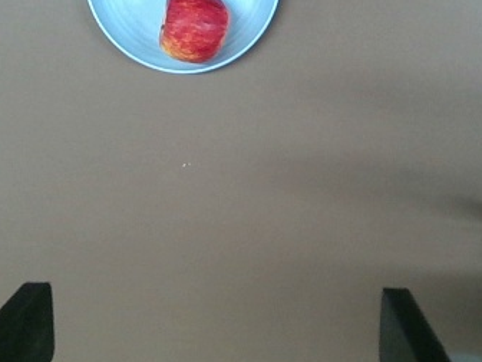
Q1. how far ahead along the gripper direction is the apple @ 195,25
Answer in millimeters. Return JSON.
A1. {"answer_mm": 360}

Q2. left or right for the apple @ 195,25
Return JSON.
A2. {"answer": "left"}

